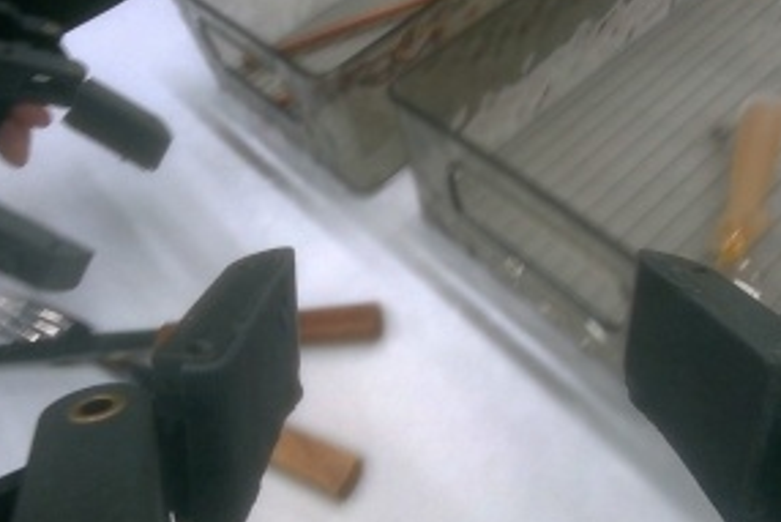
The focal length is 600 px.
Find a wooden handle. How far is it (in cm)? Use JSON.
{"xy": [309, 460], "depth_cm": 21.5}
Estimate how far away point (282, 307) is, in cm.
8.8
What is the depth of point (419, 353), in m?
0.244
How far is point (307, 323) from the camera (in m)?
0.247
